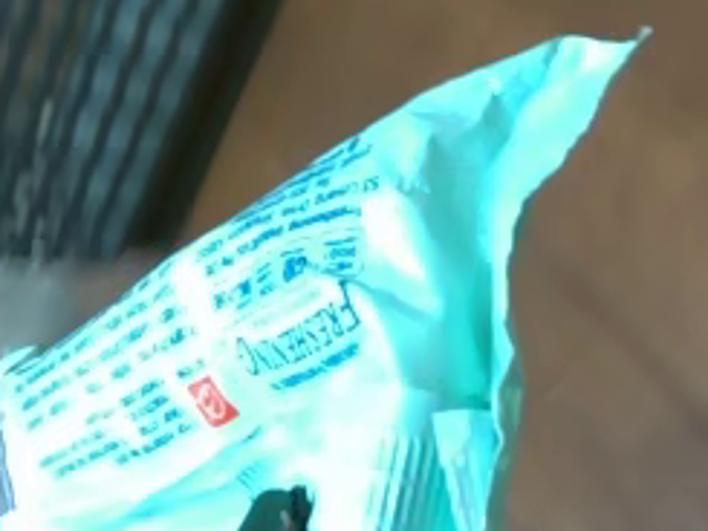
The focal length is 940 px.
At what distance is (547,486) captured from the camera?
1.238 feet

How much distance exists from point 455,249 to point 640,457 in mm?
283

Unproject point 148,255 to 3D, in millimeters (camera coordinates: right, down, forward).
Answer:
(-146, -8, 674)

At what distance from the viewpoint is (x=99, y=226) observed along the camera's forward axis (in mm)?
638

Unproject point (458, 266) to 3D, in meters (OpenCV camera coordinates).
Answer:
(0.010, 0.000, 0.087)

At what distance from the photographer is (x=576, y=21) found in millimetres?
398

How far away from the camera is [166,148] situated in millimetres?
629

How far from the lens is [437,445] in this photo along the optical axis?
0.249ft

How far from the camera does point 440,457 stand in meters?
0.075

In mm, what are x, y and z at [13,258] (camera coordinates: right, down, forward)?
(-223, -6, 618)

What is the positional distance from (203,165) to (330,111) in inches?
5.71

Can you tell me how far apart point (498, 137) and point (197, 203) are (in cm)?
58.5

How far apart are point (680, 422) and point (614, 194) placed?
0.302 feet

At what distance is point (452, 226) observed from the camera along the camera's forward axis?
0.291 ft

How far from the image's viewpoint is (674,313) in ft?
1.118

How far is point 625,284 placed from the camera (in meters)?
0.359

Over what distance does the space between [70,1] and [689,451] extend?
0.409 m
